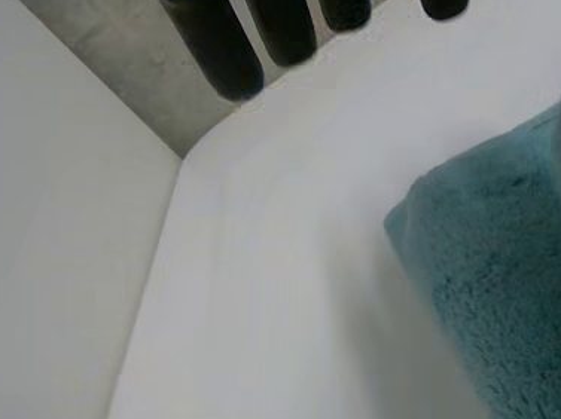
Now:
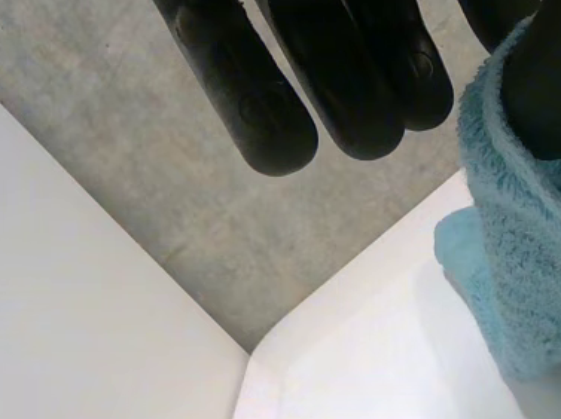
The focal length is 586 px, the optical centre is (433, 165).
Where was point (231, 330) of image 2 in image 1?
[161, 132]
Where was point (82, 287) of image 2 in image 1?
out of view
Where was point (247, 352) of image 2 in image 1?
[180, 157]
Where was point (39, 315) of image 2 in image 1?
out of view
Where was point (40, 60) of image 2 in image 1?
out of view
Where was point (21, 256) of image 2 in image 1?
out of view
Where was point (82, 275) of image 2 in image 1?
out of view
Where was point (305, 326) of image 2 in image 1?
[248, 129]
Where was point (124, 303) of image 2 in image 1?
[23, 84]
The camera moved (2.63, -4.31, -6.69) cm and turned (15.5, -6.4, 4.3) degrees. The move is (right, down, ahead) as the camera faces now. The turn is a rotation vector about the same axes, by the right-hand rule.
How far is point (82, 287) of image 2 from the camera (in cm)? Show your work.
In image 1: out of view, so can't triangulate
Depth by eye ≈ 48.6 cm
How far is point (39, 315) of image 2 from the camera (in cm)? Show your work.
In image 1: out of view, so can't triangulate
Depth by eye ≈ 41.9 cm
